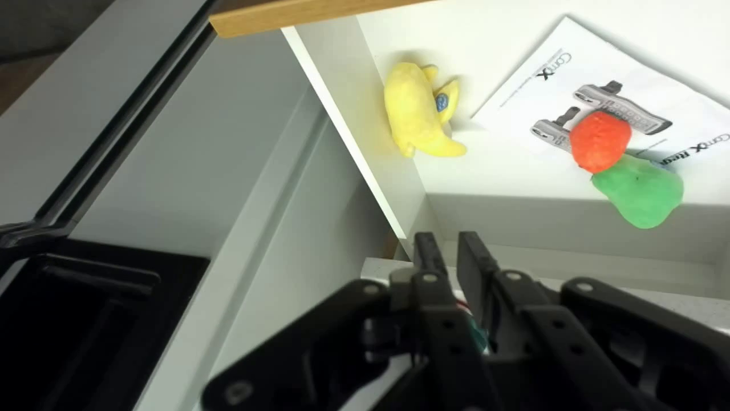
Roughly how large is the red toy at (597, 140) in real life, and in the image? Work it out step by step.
Physical size ~ 5.2 cm
Endpoints: (585, 170), (609, 114)
Apparent size = sqrt((609 - 585)**2 + (170 - 114)**2) = 61 px
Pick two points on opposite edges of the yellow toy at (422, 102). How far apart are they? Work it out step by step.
Physical size ~ 8.9 cm
Endpoints: (418, 66), (428, 153)
Apparent size = sqrt((428 - 418)**2 + (153 - 66)**2) = 88 px
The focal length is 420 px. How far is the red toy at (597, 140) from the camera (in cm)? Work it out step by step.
Depth = focal length * physical size / apparent size = 420 * 5.2 / 61 = 35.8 cm
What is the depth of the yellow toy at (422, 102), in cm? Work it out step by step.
Depth = focal length * physical size / apparent size = 420 * 8.9 / 88 = 42.5 cm
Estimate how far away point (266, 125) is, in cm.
50.1
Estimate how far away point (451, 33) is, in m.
0.365
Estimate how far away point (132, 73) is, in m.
0.858
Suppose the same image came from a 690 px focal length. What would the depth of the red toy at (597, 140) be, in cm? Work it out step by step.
Depth = focal length * physical size / apparent size = 690 * 5.2 / 61 = 58.8 cm
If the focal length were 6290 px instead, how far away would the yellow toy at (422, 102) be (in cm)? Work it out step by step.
Depth = focal length * physical size / apparent size = 6290 * 8.9 / 88 = 636.1 cm
